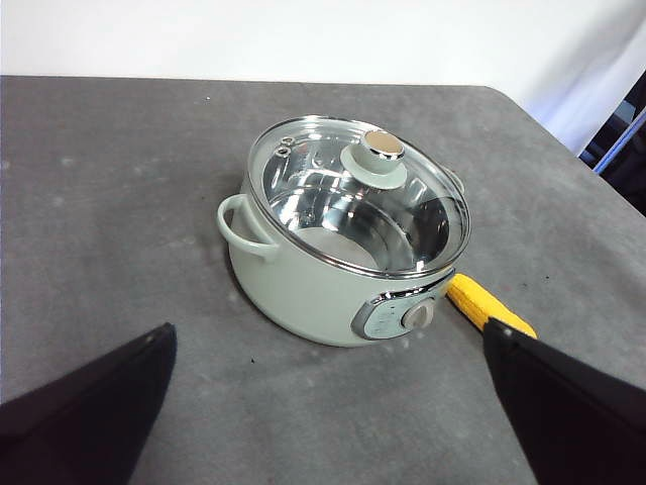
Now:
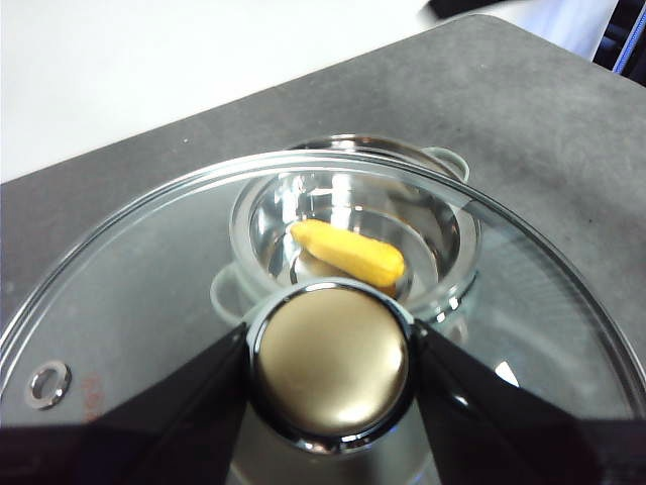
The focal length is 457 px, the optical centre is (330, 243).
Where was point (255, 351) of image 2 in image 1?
moved
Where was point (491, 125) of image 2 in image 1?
[481, 176]
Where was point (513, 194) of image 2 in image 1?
[487, 236]
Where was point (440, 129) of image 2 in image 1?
hidden
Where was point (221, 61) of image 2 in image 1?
[263, 40]
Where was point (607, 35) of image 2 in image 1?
[588, 150]
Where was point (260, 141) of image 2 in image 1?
[277, 122]
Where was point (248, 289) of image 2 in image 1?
[250, 222]
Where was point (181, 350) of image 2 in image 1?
[157, 270]
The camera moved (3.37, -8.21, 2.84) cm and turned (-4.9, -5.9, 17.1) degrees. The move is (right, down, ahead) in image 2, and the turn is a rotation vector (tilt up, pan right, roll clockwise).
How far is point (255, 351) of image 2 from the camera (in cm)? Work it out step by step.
Match in image 1: it moved, so can't triangulate
Depth ≈ 10.9 cm
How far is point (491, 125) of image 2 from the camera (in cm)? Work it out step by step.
Match in image 1: (481, 176)
Lens distortion: small
Without the rotation = (481, 176) rotated by (4.9, 5.9, -17.1) degrees = (504, 81)
Shift in y = 81 - 125 = -44 px
Pixels from centre = 81 - 243 = -162 px
Depth = (focal length × move down - pixels from centre × move ahead) / shift = (457 × (-8.21) - (-162) × 2.84) / (-44) = (-3751.97 - (-460.08)) / (-44) = -3291.89 / (-44) = 74.8 cm
